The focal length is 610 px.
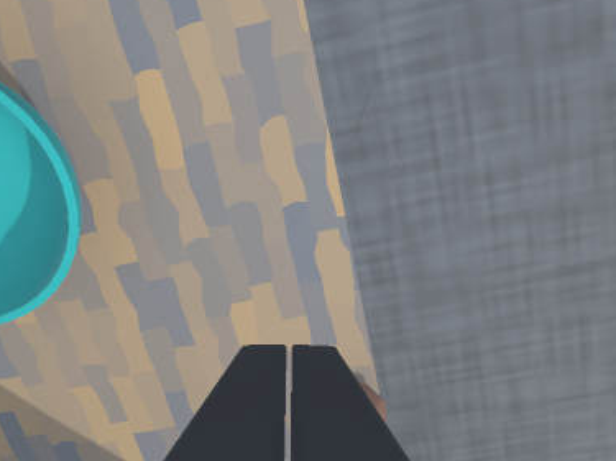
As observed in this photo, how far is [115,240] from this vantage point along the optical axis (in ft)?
0.748

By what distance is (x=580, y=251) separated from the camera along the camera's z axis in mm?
230

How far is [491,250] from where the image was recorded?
0.753ft

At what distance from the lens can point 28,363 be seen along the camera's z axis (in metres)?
0.253

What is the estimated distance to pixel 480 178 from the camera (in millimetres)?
217

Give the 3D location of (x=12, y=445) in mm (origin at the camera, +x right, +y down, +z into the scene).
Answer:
(-133, 96, 272)

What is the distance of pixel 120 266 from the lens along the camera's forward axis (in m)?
0.233

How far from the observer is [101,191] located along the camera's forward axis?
219mm

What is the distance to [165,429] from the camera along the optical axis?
0.267 m

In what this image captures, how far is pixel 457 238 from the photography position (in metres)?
0.228
